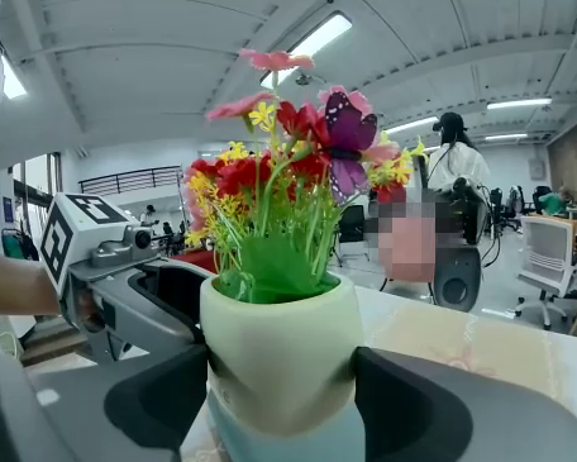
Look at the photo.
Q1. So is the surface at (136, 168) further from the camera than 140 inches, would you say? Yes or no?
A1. Yes

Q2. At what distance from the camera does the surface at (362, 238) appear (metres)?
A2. 3.285

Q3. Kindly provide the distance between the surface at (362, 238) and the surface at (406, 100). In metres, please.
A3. 2.945

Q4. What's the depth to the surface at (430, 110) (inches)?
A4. 136.4

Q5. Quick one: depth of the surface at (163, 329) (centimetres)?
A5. 8.8

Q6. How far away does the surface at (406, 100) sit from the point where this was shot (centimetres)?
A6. 317.1

